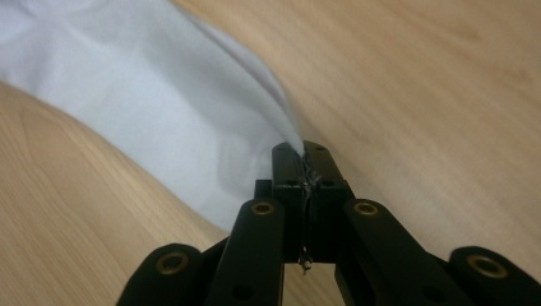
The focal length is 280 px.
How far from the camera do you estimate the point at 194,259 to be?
0.06 m

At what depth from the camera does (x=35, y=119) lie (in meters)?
0.16

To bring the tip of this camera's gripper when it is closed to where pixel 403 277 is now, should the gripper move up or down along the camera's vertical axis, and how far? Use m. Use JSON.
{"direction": "down", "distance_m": 0.016}

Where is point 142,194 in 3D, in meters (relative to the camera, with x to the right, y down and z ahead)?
(-0.069, 0.023, 0.149)

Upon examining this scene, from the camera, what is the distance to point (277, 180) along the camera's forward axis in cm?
8.3

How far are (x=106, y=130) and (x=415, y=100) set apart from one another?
176 millimetres

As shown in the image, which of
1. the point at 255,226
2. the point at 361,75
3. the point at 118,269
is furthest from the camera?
the point at 361,75

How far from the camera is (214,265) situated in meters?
0.07

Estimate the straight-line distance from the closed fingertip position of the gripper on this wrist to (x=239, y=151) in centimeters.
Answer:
4.4

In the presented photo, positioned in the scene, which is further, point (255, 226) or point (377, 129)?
point (377, 129)

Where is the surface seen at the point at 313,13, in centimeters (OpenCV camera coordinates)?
(2.6, -8.5, 16.9)

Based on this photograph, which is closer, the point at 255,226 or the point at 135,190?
the point at 255,226

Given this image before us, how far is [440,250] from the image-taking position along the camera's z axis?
0.14 meters

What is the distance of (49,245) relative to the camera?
14.4 centimetres

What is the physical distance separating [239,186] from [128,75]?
0.09 metres

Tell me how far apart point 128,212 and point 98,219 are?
16 millimetres

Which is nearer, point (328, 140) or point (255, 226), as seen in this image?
point (255, 226)

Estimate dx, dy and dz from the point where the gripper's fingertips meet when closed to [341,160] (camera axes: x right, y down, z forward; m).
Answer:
(0.030, -0.003, 0.040)

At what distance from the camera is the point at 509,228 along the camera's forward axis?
14.6cm

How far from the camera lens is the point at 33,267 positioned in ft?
0.47

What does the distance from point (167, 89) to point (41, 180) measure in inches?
3.31

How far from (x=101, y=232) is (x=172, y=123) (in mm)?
69

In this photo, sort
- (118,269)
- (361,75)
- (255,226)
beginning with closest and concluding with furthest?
1. (255,226)
2. (118,269)
3. (361,75)

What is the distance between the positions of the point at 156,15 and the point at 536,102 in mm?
228

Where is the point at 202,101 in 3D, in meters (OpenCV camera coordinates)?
(-0.038, -0.029, 0.154)

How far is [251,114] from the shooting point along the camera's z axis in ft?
0.49

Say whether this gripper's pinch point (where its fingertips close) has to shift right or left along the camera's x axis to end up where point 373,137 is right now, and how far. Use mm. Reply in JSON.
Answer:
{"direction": "right", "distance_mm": 49}
